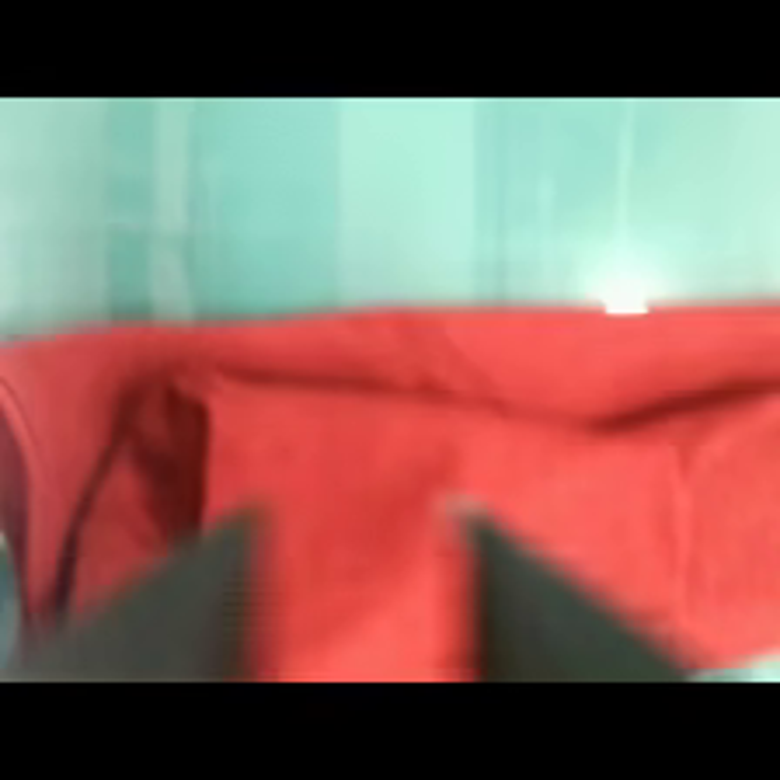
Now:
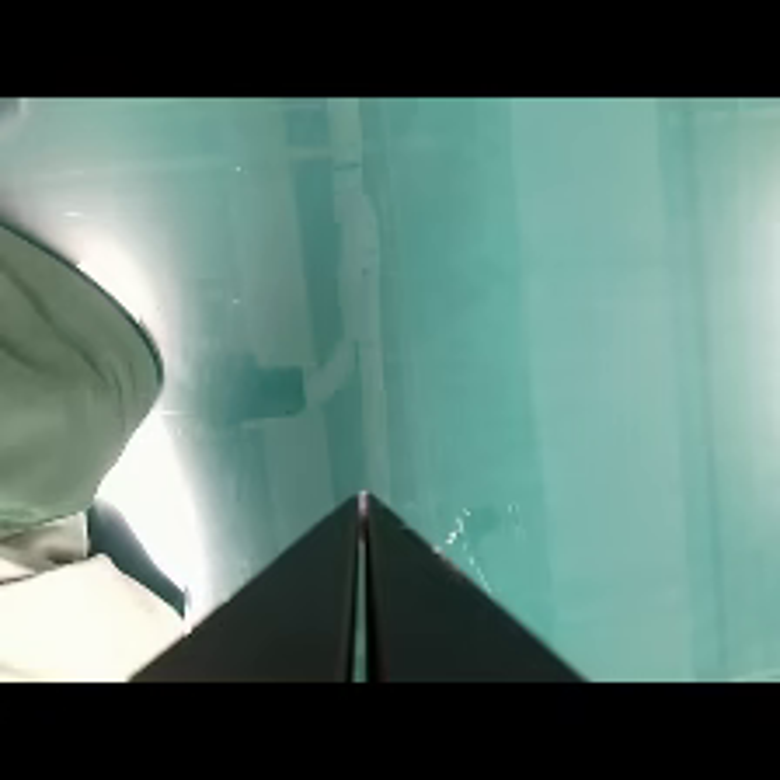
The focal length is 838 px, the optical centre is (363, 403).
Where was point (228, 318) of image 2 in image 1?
out of view
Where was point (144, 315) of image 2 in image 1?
out of view
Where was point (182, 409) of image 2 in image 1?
out of view
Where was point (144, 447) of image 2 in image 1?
out of view
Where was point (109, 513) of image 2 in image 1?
out of view
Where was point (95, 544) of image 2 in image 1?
out of view
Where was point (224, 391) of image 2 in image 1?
out of view
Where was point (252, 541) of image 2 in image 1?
out of view
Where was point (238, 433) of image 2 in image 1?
out of view
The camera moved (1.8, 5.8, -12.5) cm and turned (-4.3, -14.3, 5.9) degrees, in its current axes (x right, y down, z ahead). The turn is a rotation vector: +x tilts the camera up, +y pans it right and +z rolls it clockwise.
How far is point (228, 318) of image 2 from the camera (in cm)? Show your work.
Match in image 1: out of view, so can't triangulate
Depth by eye ≈ 37.7 cm
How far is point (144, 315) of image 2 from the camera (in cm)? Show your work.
Match in image 1: out of view, so can't triangulate
Depth by eye ≈ 37.4 cm
